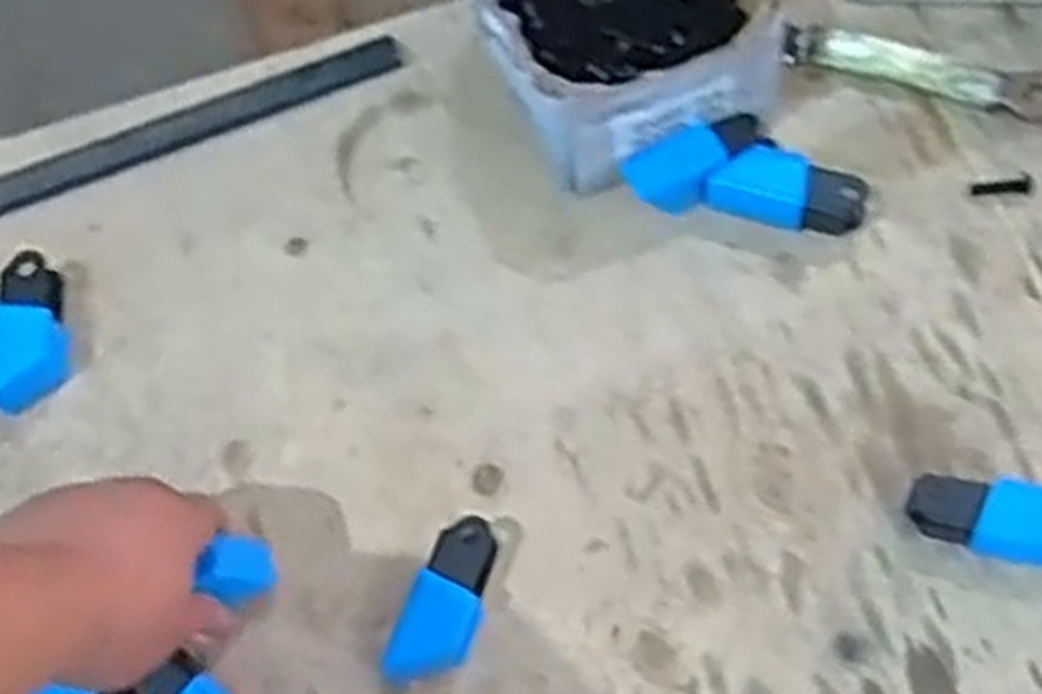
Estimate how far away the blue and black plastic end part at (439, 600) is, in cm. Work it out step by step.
Edge pixels: (479, 516), (407, 686)
Real size ≈ 9.1 cm
Size in the image = √((479 - 407)² + (686 - 516)²) = 185 px
Focal length ≈ 1300 px
Distance from the camera = focal length × real size / size in the image = 1300 × 9.1 / 185 = 63.9 cm
